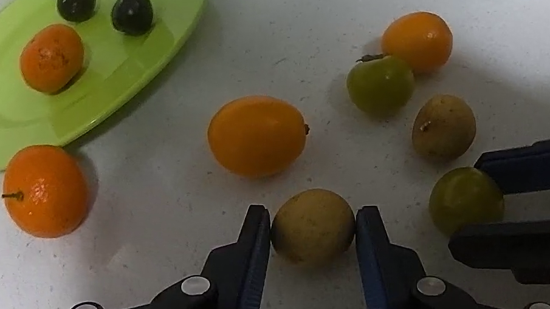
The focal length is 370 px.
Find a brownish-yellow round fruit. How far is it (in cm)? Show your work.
Location: (313, 226)
Opposite edges: (313, 189), (313, 267)
Span in the image = 267 - 189 = 78 px
Actual span: about 2.5 cm
Distance = focal length * actual span / span in the image = 370 * 2.5 / 78 = 11.9 cm
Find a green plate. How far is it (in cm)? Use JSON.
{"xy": [13, 129], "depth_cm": 16.0}
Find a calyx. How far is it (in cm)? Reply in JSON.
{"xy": [372, 58], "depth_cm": 15.8}
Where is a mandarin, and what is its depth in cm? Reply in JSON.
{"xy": [51, 59], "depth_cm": 16.3}
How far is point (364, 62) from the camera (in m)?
0.156
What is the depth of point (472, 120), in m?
0.140
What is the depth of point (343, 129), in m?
0.163
